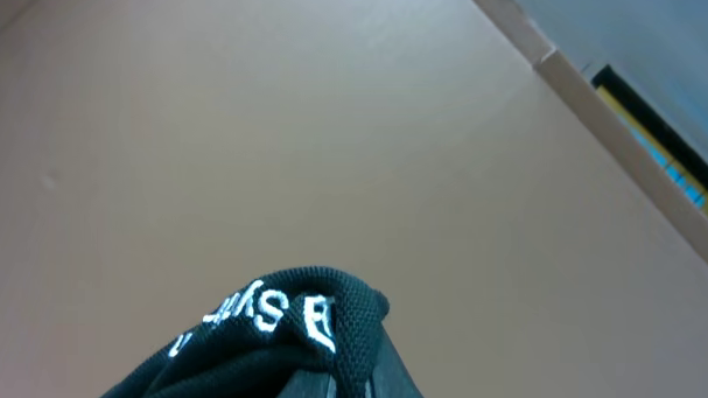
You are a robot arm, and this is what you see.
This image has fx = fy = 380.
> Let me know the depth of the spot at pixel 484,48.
46.4 cm
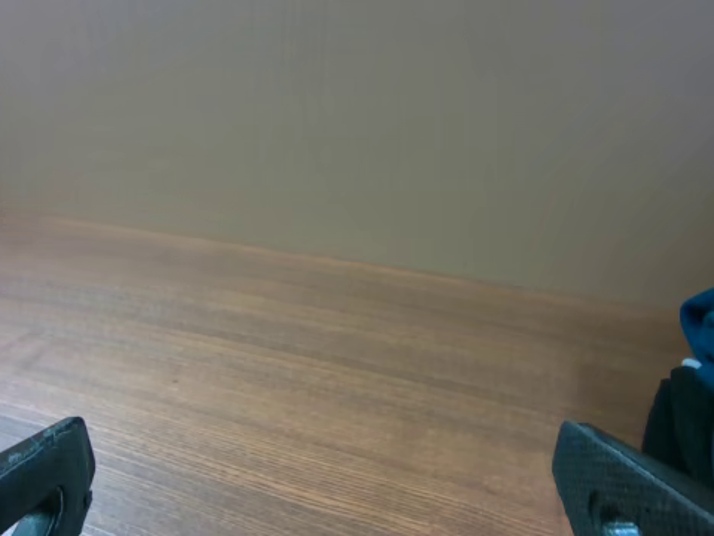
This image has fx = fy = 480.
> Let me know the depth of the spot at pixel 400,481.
32.7 cm
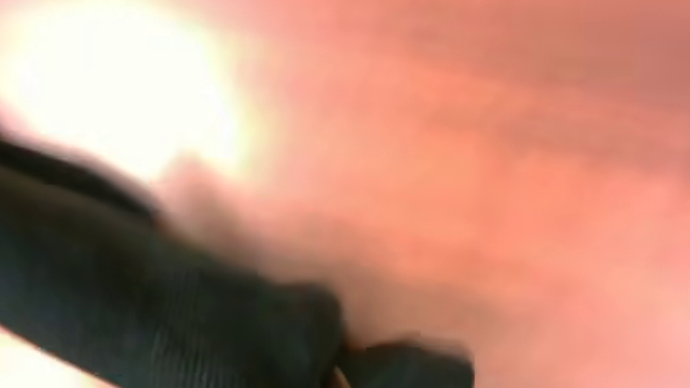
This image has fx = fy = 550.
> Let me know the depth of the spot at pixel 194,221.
40.4 cm
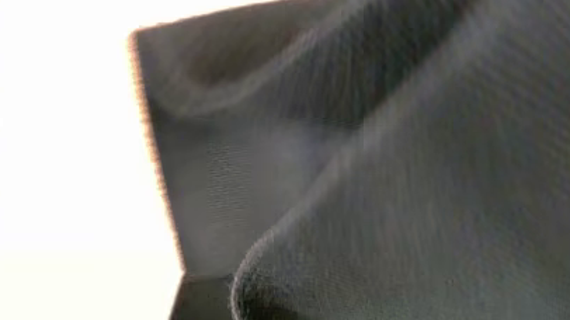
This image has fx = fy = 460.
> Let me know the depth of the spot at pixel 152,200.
18.6 cm
